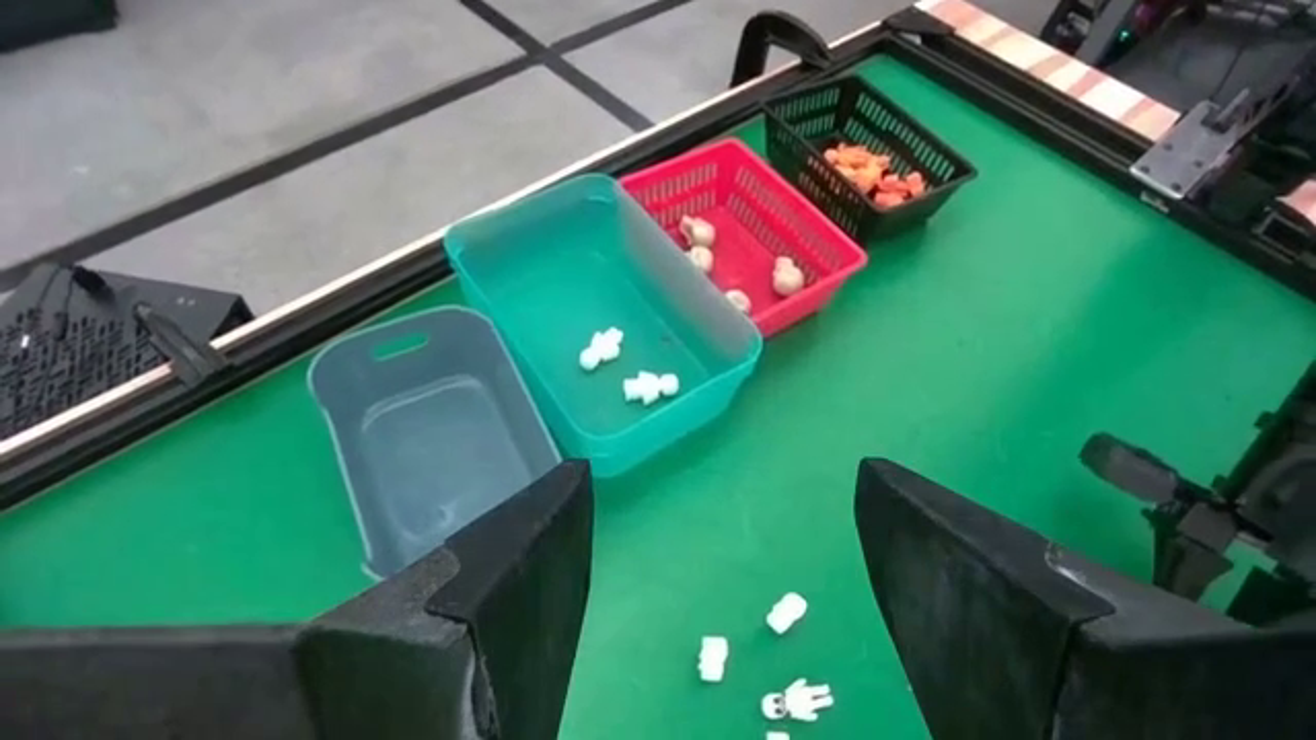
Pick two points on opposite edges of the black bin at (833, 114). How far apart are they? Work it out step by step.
Real size ≈ 16.1 cm
Edges: (791, 93), (929, 217)
Size in pixels = √((929 − 791)² + (217 − 93)²) = 186 px
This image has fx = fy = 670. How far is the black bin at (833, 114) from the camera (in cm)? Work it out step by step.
Distance from the camera = focal length × real size ÷ size in pixels = 670 × 16.1 ÷ 186 = 58.0 cm
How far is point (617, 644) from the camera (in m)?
0.35
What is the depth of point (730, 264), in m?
0.51
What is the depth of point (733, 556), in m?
0.39
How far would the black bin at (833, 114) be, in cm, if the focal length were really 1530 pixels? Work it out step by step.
Distance from the camera = focal length × real size ÷ size in pixels = 1530 × 16.1 ÷ 186 = 132.4 cm
